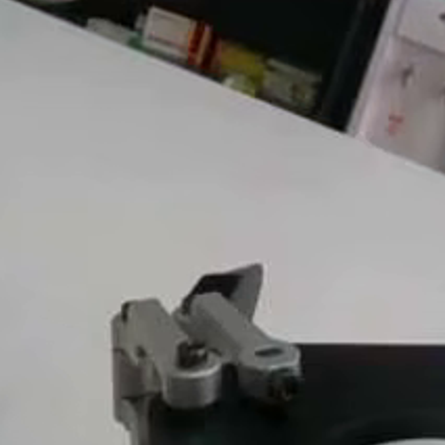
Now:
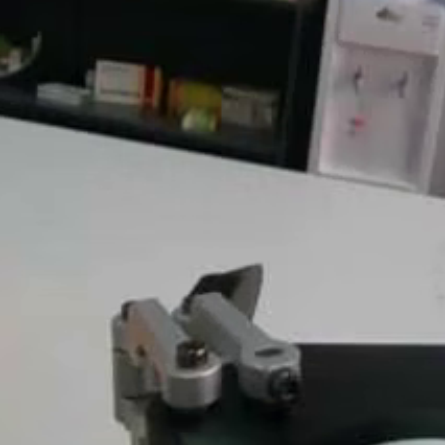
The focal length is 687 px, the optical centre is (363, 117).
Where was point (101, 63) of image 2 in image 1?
[154, 10]
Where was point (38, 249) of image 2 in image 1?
[102, 154]
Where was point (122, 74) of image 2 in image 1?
[172, 24]
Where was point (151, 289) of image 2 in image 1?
[211, 217]
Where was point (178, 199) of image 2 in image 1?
[240, 140]
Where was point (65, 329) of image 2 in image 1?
[125, 234]
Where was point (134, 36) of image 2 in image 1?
out of view
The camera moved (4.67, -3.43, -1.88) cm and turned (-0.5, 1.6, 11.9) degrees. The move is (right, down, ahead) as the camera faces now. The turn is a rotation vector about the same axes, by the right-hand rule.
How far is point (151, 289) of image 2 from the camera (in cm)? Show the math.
Same point in image 1: (211, 217)
Lens distortion: small
With the camera's turn undone = (211, 217) rotated by (0.5, -1.6, -11.9) degrees = (215, 243)
Parallax in x = 215 − 151 = 64 px
Pixels from centre = 215 − 363 = -148 px
Depth = (focal length × move right − pixels from centre × move ahead) ÷ parallax = (687 × 4.67 − (-148) × (-1.88)) ÷ 64 = (3208.29 − 278.24) ÷ 64 = 2930.05 ÷ 64 = 45.8 cm
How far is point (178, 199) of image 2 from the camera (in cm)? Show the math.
Same point in image 1: (240, 140)
Lens distortion: small
With the camera's turn undone = (240, 140) rotated by (0.5, -1.6, -11.9) degrees = (227, 161)
Parallax in x = 227 − 178 = 49 px
Pixels from centre = 227 − 363 = -136 px
Depth = (focal length × move right − pixels from centre × move ahead) ÷ parallax = (687 × 4.67 − (-136) × (-1.88)) ÷ 49 = (3208.29 − 255.68) ÷ 49 = 2952.61 ÷ 49 = 60.3 cm
